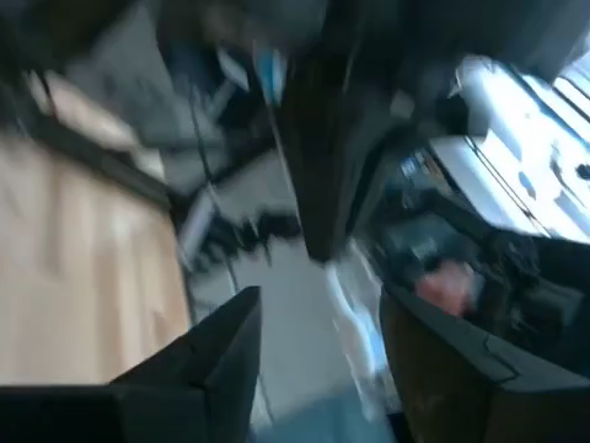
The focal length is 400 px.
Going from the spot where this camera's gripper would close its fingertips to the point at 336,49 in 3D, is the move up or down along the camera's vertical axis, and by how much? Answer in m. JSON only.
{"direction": "up", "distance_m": 0.085}

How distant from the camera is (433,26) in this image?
15.3cm

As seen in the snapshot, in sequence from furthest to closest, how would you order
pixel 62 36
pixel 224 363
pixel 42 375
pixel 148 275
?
pixel 148 275
pixel 62 36
pixel 42 375
pixel 224 363

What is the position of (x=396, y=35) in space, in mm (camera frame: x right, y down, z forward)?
(39, -72, 153)

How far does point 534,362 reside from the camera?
65 millimetres

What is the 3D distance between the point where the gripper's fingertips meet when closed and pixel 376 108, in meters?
0.092

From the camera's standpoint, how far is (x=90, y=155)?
638mm

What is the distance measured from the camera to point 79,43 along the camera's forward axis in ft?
1.538

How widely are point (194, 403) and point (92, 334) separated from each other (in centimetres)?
50.7

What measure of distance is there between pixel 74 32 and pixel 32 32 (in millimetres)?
50

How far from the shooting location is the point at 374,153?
18.6 centimetres

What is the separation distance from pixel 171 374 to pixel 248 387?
0.091ft

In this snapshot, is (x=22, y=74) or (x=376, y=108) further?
(x=22, y=74)

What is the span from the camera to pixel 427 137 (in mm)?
199

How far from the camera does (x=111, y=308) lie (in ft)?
1.748

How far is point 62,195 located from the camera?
22.26 inches

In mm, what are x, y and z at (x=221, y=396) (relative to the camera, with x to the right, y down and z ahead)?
(-12, 28, 63)

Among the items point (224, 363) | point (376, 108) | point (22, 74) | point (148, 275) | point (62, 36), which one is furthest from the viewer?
point (148, 275)

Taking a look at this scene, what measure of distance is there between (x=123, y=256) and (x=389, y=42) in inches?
21.90

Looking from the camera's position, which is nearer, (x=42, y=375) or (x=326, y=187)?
(x=326, y=187)

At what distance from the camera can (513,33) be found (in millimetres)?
141

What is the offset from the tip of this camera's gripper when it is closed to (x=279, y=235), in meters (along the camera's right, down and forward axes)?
(-0.045, 0.014, 0.840)

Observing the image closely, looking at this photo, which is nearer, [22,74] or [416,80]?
[416,80]

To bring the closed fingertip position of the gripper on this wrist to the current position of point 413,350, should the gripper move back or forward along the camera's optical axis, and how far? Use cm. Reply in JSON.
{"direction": "back", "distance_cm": 2.5}

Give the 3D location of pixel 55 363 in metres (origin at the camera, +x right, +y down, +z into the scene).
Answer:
(-0.260, 0.155, 0.425)

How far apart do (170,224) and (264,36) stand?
2.220 ft

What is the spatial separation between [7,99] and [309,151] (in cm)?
53.7
